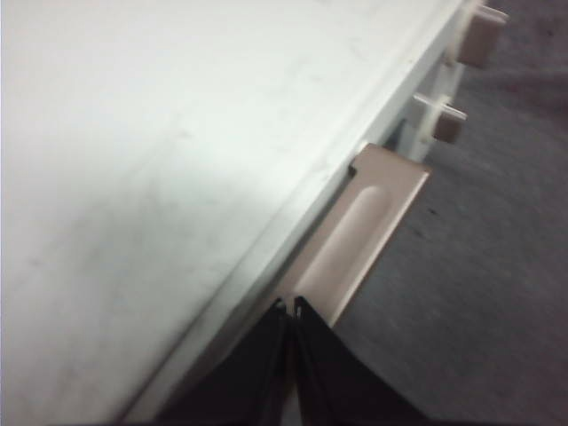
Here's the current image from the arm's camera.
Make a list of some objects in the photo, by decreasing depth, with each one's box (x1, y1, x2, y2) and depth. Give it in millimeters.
1. white plastic cabinet: [2, 0, 463, 426]; 146 mm
2. beige plastic drawer: [262, 145, 430, 326]; 127 mm

